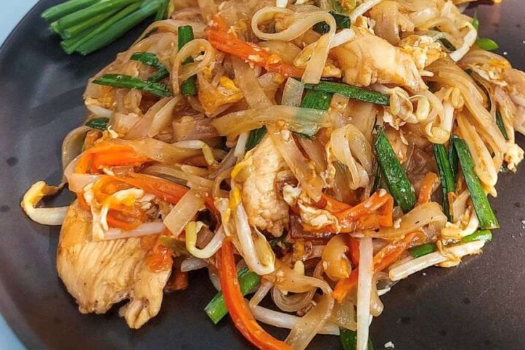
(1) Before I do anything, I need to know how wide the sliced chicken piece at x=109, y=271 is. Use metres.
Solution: 0.030 metres.
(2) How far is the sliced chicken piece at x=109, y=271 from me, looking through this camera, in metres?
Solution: 0.286 metres.
